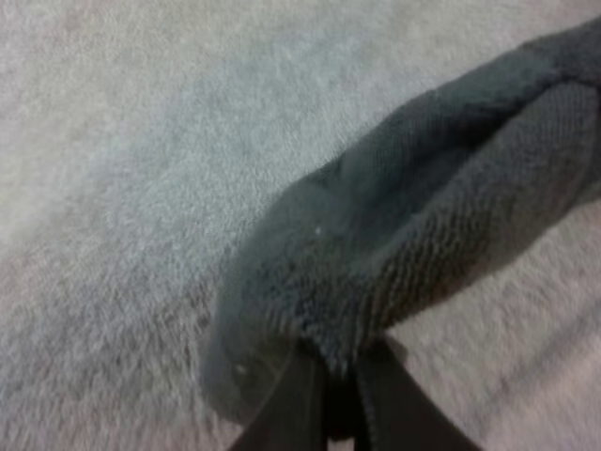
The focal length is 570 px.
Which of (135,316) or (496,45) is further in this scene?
(496,45)

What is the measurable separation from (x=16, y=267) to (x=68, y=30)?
0.433ft

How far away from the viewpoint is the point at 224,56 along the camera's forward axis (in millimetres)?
313

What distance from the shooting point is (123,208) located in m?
0.286

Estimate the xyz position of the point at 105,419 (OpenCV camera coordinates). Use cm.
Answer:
(-8.5, 7.6, 23.7)

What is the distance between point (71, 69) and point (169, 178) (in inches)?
3.25

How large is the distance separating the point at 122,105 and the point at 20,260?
93 millimetres

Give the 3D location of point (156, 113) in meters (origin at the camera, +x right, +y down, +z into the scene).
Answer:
(-0.082, -0.064, 0.302)

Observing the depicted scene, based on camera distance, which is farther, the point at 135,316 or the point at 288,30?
the point at 288,30

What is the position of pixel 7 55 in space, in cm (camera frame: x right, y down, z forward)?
(-16.5, -9.7, 31.0)

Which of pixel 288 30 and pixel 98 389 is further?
pixel 288 30

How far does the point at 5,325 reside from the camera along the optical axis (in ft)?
0.883

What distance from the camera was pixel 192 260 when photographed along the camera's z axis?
257 millimetres

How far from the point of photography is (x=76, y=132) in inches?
11.70

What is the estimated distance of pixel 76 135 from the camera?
29.7 centimetres

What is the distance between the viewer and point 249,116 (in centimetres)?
30.4

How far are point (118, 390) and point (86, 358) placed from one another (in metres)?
0.020

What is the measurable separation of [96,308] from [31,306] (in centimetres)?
4.3

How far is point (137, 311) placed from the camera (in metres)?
0.250

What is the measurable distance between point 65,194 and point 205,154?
7.2cm

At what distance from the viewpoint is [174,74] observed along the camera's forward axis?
0.308 metres
